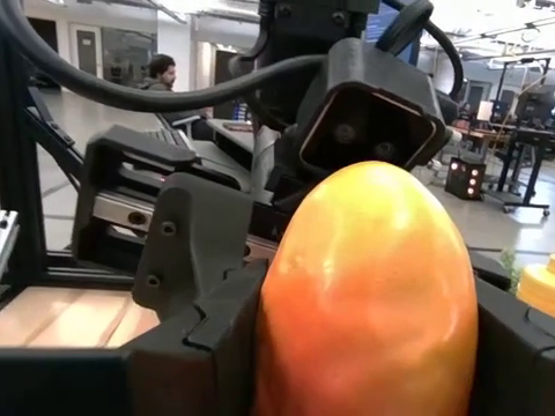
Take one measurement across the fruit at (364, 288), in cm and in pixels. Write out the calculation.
True size ≈ 4.4 cm
Endpoints: (261, 288), (473, 288)
Size in pixels = 473 - 261 = 212 px
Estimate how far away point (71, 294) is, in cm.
50.2
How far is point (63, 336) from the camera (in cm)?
42.5
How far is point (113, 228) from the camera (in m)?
0.145
